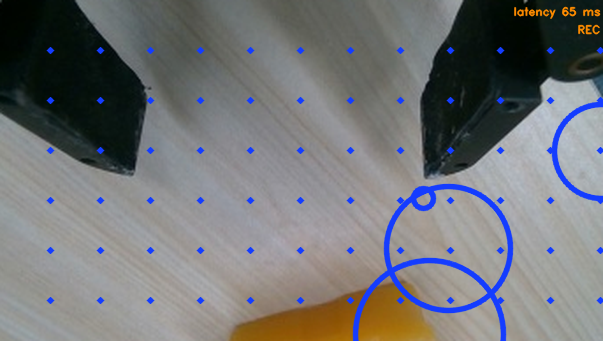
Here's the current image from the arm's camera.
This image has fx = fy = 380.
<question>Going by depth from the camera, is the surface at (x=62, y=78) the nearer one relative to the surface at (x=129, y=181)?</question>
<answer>Yes.</answer>
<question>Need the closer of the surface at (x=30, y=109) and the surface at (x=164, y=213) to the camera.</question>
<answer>The surface at (x=30, y=109).</answer>
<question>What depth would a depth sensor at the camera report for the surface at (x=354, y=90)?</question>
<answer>About 11.5 cm.</answer>
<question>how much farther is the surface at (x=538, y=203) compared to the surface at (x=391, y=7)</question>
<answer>About 2.0 cm.</answer>
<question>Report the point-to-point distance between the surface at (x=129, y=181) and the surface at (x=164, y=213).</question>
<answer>About 1.5 cm.</answer>
